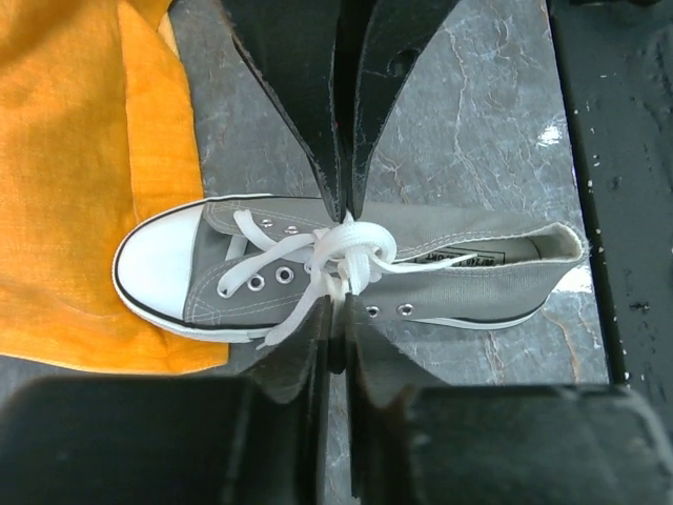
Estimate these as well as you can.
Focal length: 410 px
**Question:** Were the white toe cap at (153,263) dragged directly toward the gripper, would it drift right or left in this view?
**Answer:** Right

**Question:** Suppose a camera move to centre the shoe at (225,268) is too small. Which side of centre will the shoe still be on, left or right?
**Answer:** Left

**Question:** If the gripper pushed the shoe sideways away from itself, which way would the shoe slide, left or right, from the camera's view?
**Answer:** Left

